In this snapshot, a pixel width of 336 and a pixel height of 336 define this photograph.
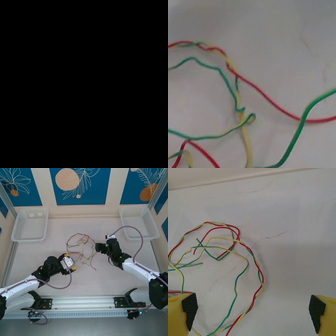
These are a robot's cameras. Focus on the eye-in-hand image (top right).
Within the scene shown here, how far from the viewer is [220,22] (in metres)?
0.38

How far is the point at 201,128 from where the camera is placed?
281 mm

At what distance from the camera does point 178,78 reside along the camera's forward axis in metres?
0.33

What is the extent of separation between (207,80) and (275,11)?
112 millimetres

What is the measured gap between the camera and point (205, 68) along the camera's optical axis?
0.33 meters

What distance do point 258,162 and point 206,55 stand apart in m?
0.15

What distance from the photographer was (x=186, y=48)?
1.196 ft

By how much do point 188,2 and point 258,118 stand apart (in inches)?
8.97

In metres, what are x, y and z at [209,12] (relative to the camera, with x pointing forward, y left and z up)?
(0.399, 0.054, 0.088)

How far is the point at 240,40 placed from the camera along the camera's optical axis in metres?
0.35

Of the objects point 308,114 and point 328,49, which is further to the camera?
point 328,49

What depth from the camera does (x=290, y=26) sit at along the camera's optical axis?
342 millimetres

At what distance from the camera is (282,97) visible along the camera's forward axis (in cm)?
28.3

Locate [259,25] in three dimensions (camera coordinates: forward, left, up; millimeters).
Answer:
(356, -7, 62)

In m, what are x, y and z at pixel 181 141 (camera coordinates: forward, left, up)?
(0.277, 0.064, -0.052)

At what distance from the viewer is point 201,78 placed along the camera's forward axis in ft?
1.06

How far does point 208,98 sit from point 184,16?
0.15 metres

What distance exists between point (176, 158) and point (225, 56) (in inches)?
4.86
